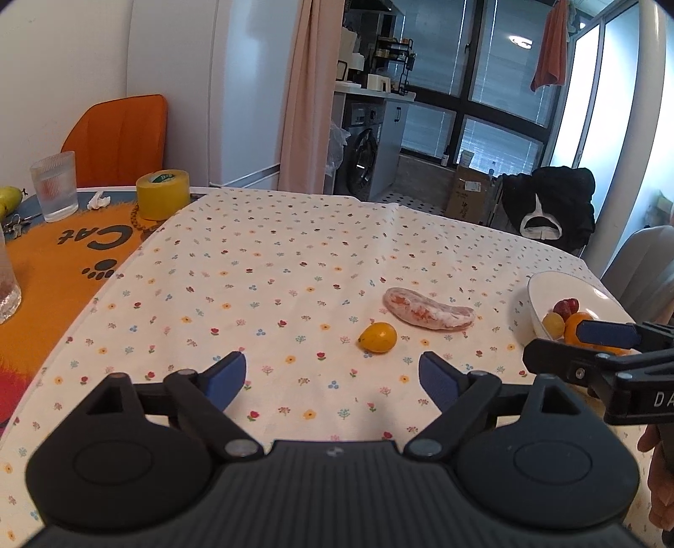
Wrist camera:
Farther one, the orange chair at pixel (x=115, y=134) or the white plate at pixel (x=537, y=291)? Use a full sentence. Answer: Checking the orange chair at pixel (x=115, y=134) against the white plate at pixel (x=537, y=291), the farther from the camera turns out to be the orange chair.
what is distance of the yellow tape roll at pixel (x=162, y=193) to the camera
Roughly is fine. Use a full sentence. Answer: The depth of the yellow tape roll at pixel (x=162, y=193) is 0.36 meters.
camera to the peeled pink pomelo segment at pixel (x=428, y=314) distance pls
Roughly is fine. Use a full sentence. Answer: From where the picture was taken, the peeled pink pomelo segment at pixel (x=428, y=314) is about 0.26 meters away.
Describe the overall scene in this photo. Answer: A table with a flower-patterned cloth holds a small orange-yellow fruit, a pinkish elongated item and a pale bowl of fruit. Black gripper parts fill the foreground. Behind the table are an orange chair, a pink curtain, a washing machine and large windows.
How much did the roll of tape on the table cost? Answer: Can't tell from the photo.
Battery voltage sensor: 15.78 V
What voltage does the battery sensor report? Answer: 15.78 V
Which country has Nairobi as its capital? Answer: Kenya.
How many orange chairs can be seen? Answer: One.
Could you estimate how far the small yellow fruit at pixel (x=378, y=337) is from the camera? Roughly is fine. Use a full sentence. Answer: The small yellow fruit at pixel (x=378, y=337) has a depth from the camera of 0.24 meters.
